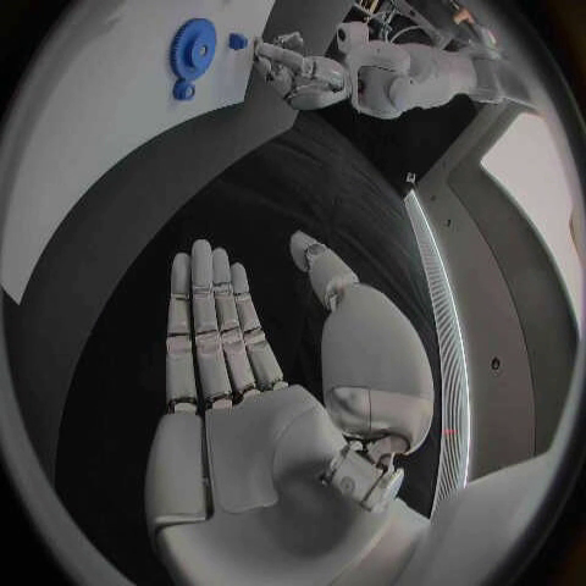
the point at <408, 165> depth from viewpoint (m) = 2.1
